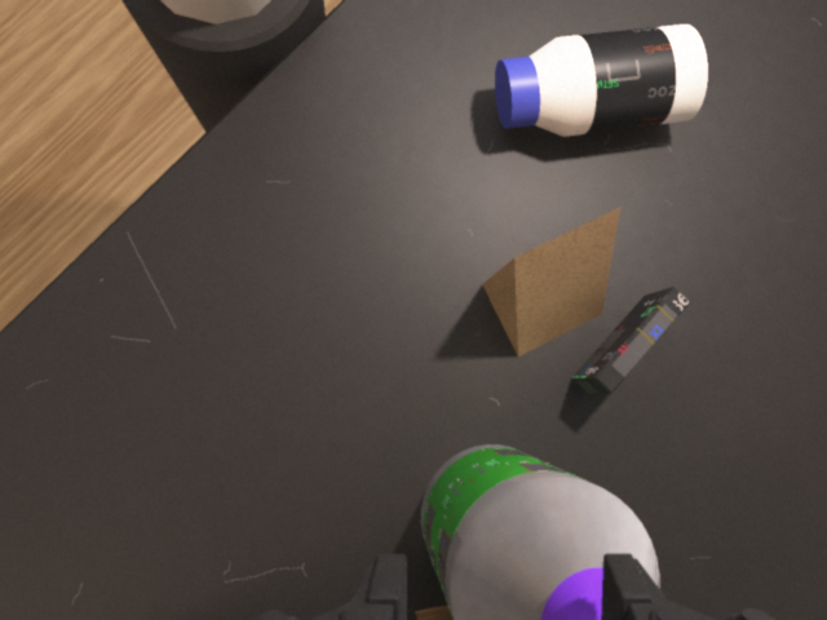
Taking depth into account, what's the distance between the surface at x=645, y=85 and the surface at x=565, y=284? 9.6cm
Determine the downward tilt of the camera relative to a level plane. 83°
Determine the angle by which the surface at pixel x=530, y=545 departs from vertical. 30°
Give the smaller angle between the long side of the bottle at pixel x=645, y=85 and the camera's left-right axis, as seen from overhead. 10°
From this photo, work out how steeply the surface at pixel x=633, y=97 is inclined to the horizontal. 41°
